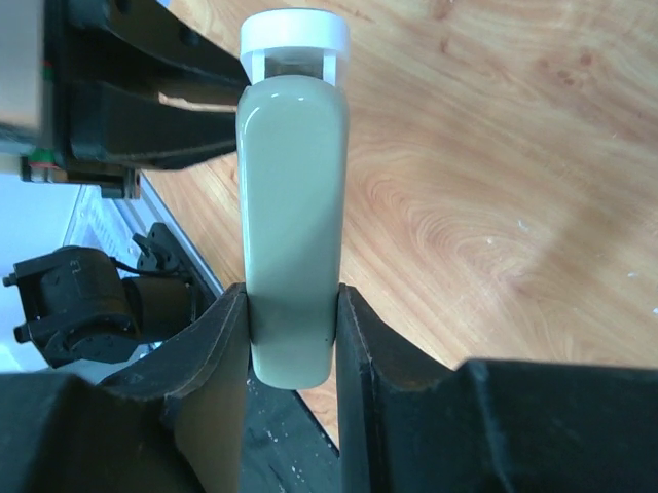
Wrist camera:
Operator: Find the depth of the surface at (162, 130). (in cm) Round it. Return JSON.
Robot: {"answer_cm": 15}
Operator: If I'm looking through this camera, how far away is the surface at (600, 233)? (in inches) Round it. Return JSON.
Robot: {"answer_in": 9}
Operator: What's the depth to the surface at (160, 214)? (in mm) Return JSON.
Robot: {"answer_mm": 470}
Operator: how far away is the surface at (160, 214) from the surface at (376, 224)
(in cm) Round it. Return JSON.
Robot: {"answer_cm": 28}
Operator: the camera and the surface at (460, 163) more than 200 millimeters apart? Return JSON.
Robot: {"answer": true}
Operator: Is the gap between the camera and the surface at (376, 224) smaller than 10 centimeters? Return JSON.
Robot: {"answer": false}
